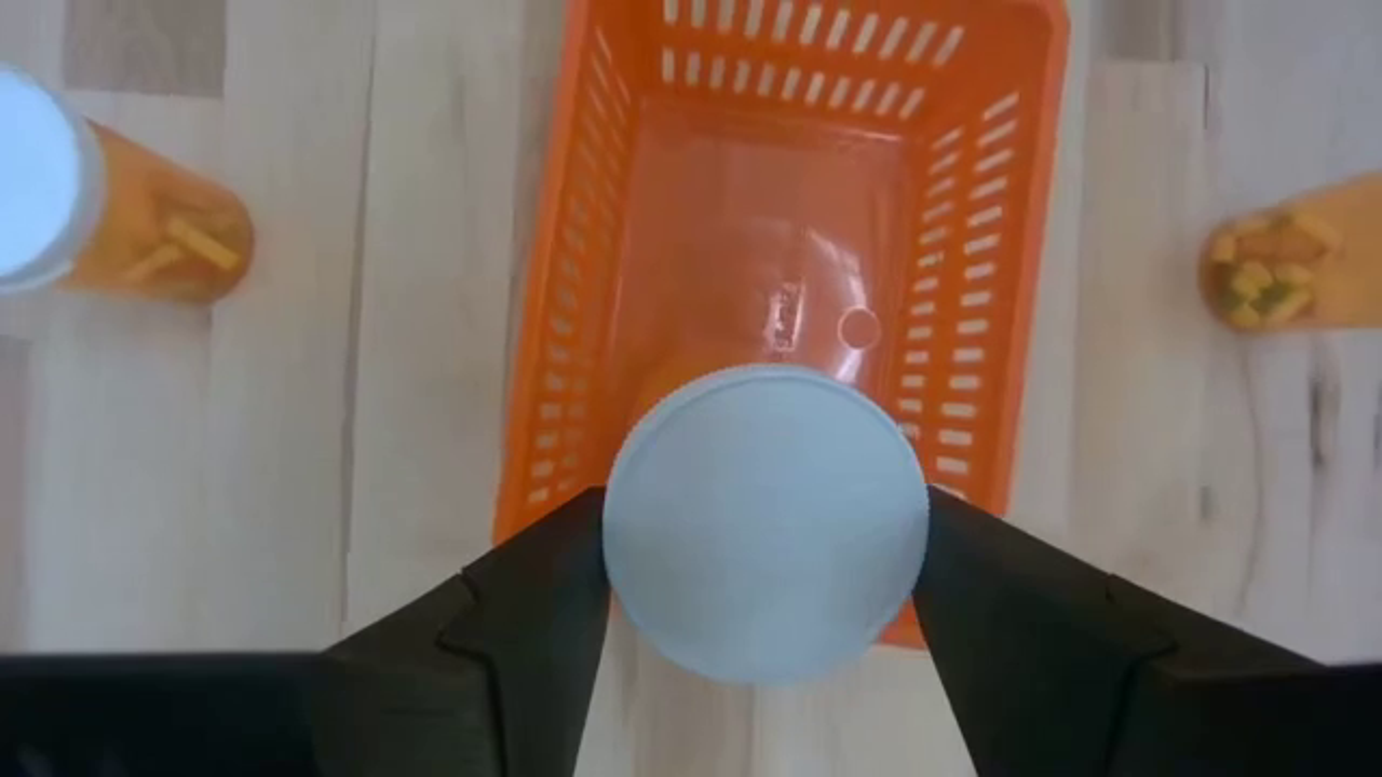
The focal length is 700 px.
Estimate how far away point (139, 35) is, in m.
0.21
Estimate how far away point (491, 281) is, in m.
0.21
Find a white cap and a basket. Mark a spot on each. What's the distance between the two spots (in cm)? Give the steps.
White cap: at (765, 499), depth ≈ 9.2 cm
Basket: at (804, 150), depth ≈ 21.2 cm
Offset in the image plane ≈ 9.1 cm
Depth offset = 21.2 - 9.2 = 12.0 cm
Distance = √(offset in the image plane² + depth offset²) = √(9.1² + 12.0²) = 15.1 cm
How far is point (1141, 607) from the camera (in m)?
0.07
